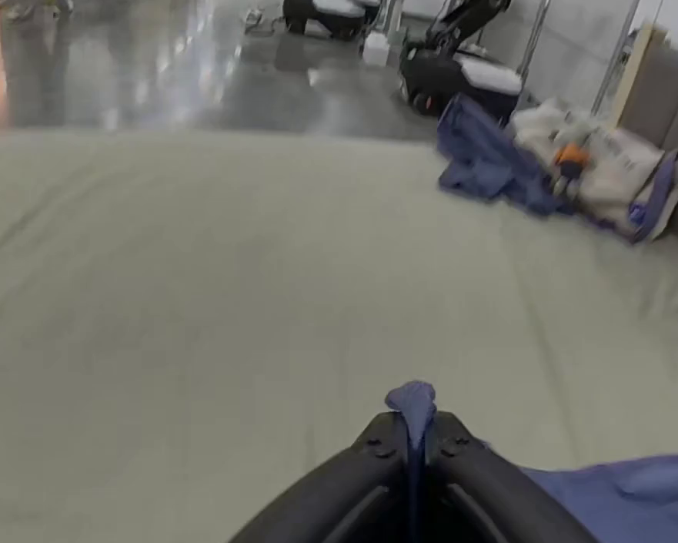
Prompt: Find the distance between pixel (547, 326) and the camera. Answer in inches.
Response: 19.3 in.

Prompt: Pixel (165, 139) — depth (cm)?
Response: 71.9 cm.

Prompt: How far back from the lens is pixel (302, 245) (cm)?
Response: 55.4 cm.

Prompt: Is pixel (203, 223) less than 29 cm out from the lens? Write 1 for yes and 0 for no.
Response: 0

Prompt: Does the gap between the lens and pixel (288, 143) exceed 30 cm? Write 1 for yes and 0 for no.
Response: 1

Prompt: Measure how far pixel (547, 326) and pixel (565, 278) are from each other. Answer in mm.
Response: 118 mm.

